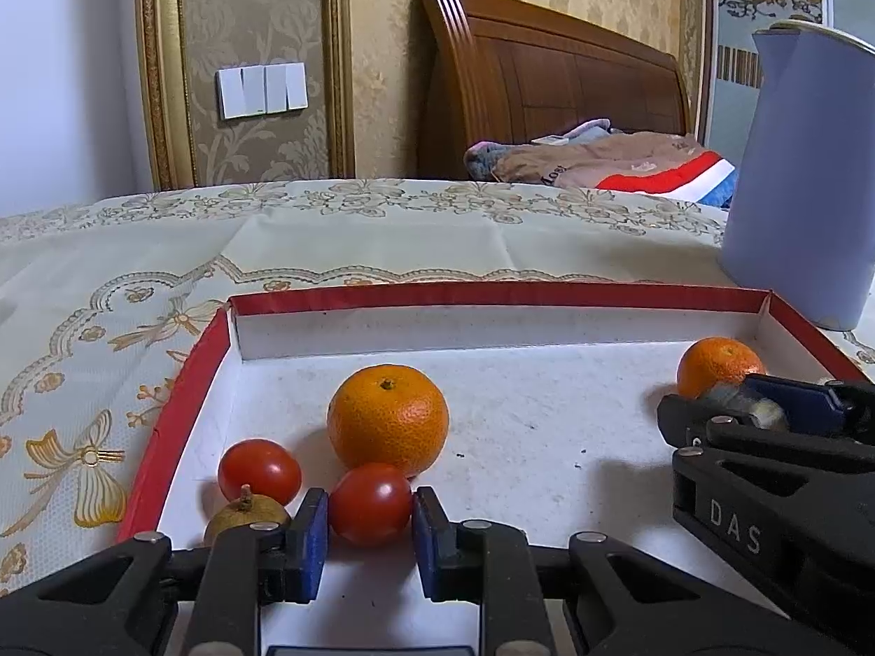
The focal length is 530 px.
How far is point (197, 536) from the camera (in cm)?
16.4
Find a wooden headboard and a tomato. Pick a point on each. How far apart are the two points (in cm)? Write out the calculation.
Wooden headboard: at (516, 72), depth ~ 113.4 cm
Tomato: at (260, 464), depth ~ 16.4 cm
Offset across the image ~ 89.5 cm
Depth offset = 113.4 - 16.4 = 97.0 cm
Straight-line distance = sqrt(offset across the image**2 + depth offset**2) = sqrt(89.5**2 + 97.0**2) = 132.0 cm
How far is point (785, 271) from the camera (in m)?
0.301
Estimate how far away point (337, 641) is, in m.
0.136
